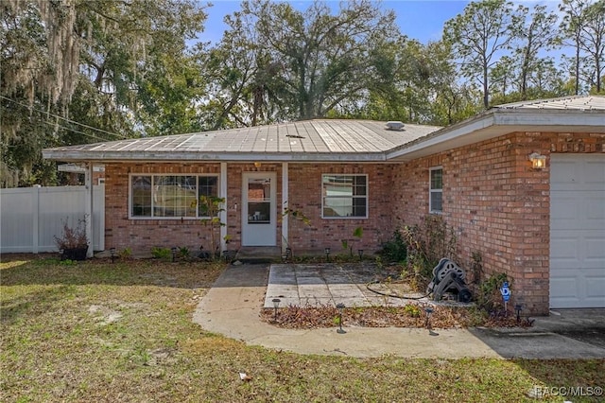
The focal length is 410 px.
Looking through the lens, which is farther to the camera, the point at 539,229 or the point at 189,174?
the point at 189,174

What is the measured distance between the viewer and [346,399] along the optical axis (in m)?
3.38

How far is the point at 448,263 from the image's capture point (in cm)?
650

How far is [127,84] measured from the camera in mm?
17234

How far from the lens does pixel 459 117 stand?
25.4 meters

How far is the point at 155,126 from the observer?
889 inches

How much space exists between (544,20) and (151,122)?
2380cm

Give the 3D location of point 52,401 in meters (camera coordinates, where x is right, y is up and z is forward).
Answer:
(-2.06, -1.65, 3.33)

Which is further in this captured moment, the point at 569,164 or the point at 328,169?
the point at 328,169

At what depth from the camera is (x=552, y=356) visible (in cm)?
416

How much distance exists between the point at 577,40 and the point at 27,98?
2781 centimetres

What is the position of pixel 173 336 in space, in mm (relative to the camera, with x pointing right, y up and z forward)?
(-1537, -1604, 4824)

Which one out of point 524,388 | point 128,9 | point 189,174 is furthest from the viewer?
point 128,9

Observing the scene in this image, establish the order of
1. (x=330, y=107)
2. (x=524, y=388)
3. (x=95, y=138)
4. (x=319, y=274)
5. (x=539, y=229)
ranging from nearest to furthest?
(x=524, y=388) → (x=539, y=229) → (x=319, y=274) → (x=95, y=138) → (x=330, y=107)

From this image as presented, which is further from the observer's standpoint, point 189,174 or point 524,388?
point 189,174

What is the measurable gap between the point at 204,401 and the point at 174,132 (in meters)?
21.4

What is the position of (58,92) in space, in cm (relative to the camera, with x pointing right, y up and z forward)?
(-681, 304, 1130)

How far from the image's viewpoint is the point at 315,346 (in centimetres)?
454

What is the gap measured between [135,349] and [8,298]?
358 cm

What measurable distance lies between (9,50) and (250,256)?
31.0ft

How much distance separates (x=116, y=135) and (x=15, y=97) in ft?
17.3

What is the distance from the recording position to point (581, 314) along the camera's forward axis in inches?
215

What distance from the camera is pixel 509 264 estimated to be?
5.52 meters
